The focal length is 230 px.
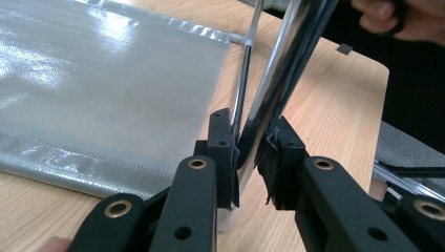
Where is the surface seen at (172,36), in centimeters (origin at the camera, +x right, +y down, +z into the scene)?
(-6.4, -11.5, 29.2)

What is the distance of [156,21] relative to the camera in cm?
31.3

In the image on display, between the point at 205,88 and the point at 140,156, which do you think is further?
the point at 205,88

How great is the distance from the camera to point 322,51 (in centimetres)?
37.7

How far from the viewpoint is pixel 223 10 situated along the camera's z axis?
1.363 ft

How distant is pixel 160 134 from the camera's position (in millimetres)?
170

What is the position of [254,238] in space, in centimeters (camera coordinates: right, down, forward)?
(1.8, 6.4, 13.0)

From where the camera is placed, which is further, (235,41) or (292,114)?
(235,41)

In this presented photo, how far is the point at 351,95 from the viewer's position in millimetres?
286

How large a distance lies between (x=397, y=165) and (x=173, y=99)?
4.985 feet

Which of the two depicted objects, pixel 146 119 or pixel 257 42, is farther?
pixel 257 42

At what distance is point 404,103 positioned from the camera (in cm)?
109.8

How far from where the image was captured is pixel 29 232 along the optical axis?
10.8cm

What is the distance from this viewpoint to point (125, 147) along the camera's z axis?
0.15 m

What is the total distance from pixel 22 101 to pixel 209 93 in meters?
0.14

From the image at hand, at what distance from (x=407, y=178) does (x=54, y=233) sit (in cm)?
155.6

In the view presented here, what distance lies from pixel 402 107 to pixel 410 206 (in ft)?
4.44
